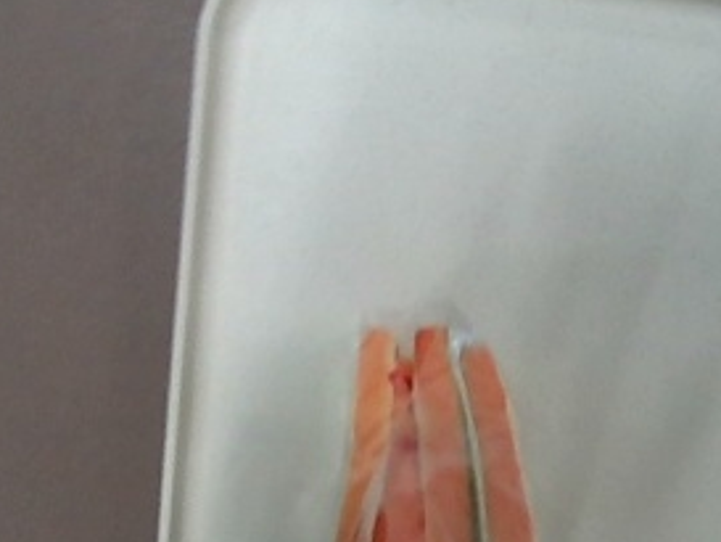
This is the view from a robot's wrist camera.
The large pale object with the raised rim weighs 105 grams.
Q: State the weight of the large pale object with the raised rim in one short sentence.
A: It weighs 105 grams.
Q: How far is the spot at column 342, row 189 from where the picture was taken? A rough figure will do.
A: Approximately 30 centimeters.
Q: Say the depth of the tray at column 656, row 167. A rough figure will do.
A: Depth: 30 centimeters.
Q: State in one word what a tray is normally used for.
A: Carrying
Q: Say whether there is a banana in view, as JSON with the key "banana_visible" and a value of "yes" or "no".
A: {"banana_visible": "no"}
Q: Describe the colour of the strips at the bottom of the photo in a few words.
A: Orange and pinkish red
